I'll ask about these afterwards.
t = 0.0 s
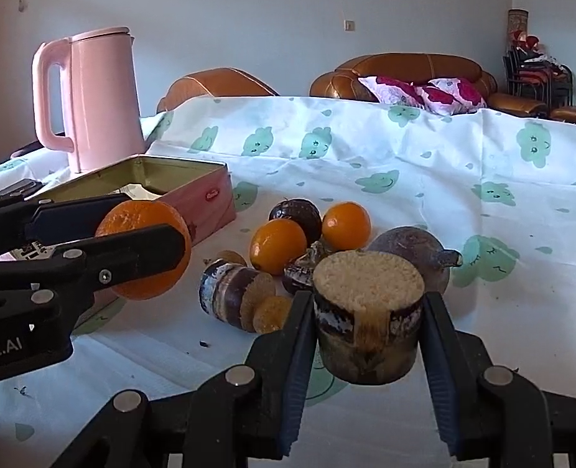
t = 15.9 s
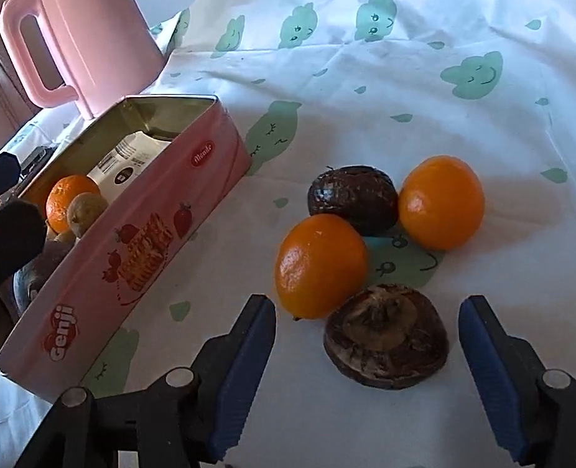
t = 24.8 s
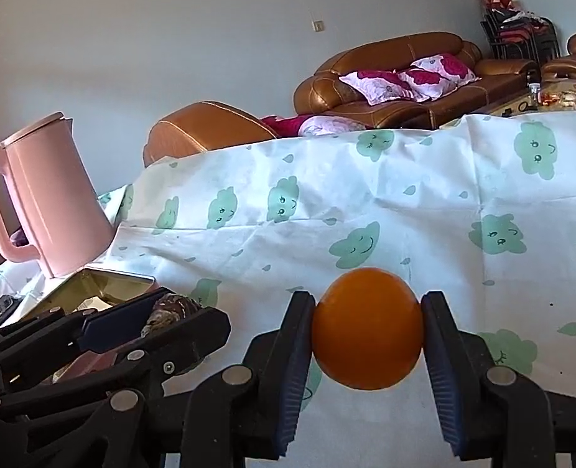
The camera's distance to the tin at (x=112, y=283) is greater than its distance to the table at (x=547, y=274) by 12.8 centimeters.
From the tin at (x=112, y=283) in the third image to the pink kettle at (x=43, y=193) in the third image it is 23.9 centimeters.
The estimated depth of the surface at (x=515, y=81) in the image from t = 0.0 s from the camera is 336.0 centimeters.
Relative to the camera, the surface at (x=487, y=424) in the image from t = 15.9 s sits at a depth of 10.1 centimeters.
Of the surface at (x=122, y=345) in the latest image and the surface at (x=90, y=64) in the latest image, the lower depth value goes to the surface at (x=122, y=345) in the latest image.
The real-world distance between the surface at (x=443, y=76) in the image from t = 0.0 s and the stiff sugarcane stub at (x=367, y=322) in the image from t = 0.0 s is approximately 345.5 centimeters.
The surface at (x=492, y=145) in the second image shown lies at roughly 17.6 centimeters from the camera.
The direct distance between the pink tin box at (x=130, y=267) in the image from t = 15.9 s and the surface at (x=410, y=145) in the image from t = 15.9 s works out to 16.5 centimeters.
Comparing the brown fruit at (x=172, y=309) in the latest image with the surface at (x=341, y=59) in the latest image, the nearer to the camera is the brown fruit at (x=172, y=309) in the latest image.
